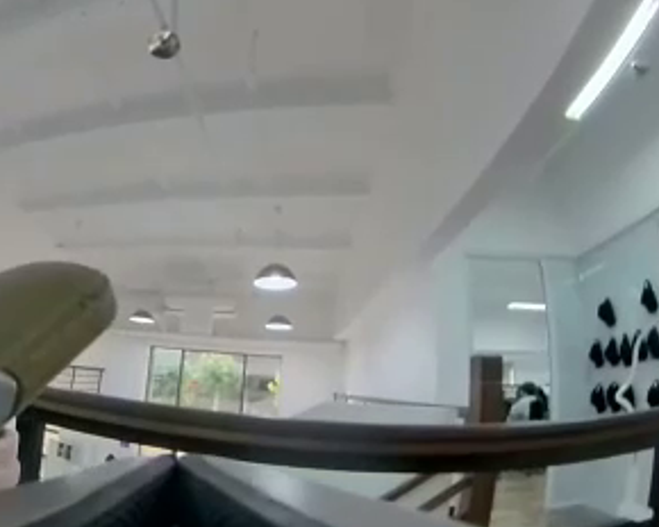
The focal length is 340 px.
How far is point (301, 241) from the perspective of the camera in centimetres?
600.2

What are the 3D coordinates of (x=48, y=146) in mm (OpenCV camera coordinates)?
(-3423, -1649, 3273)

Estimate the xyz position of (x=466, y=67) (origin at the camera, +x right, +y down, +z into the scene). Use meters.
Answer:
(0.883, -1.141, 2.031)

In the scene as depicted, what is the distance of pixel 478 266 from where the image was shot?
382.5 centimetres

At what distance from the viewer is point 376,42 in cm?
293.5

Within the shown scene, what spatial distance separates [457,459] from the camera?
0.566 meters

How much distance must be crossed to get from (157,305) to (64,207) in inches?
117.10

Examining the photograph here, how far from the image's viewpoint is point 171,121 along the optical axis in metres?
3.403

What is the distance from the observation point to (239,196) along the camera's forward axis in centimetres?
472.6

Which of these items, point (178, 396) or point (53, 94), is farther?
point (178, 396)

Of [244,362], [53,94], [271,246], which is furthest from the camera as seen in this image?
[244,362]

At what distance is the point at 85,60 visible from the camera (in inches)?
96.30

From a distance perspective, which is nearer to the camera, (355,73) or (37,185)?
(355,73)

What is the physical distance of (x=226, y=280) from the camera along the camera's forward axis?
272.60 inches

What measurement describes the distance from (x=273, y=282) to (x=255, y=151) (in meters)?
1.638

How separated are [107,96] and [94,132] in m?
0.597

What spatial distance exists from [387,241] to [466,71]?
2152 millimetres

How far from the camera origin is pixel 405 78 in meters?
3.111

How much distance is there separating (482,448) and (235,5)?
10.175 feet

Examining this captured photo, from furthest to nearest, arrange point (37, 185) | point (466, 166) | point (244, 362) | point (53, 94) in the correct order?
point (244, 362), point (37, 185), point (53, 94), point (466, 166)

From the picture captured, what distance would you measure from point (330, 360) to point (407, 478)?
525.2cm

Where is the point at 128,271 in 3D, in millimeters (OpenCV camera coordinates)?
(-4058, 125, 6186)

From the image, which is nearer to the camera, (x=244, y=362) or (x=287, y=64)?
(x=287, y=64)
